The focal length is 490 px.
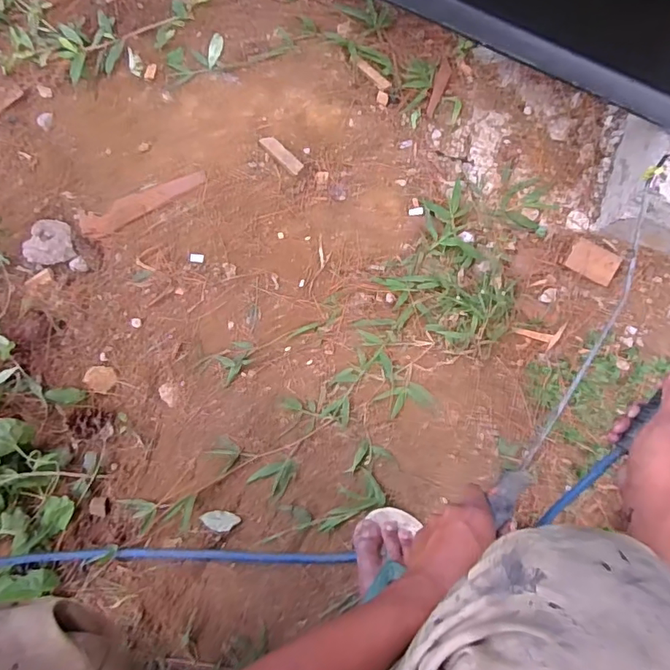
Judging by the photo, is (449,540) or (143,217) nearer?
(449,540)

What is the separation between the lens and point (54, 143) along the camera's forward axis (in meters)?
0.77

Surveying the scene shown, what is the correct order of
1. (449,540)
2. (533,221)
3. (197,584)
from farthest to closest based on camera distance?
(533,221)
(197,584)
(449,540)

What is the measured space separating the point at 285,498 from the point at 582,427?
40.5cm

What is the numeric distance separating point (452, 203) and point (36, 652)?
26.33 inches

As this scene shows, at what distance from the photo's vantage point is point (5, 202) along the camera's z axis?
2.474ft

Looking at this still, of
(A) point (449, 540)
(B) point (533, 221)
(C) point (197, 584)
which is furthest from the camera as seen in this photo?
(B) point (533, 221)

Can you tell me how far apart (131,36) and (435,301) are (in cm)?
62.0

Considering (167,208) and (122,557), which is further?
(167,208)

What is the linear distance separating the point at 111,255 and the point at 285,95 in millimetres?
350

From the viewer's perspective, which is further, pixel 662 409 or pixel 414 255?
pixel 414 255

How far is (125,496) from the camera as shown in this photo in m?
0.67

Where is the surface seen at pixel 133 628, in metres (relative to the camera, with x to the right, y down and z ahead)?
(-0.259, 0.377, 0.634)

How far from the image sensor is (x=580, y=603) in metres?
0.24

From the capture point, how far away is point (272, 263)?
70.5 centimetres

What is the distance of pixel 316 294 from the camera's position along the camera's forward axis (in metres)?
0.69

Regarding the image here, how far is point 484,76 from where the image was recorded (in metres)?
0.75

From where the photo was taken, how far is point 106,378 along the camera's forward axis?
70.0cm

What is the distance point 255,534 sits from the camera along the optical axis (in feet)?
2.10

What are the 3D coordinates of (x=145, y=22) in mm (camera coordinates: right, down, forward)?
(-295, -485, 768)

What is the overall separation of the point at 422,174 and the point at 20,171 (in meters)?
0.62

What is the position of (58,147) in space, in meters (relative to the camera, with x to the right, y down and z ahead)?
(-0.429, -0.291, 0.766)

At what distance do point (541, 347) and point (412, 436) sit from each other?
21.8 cm
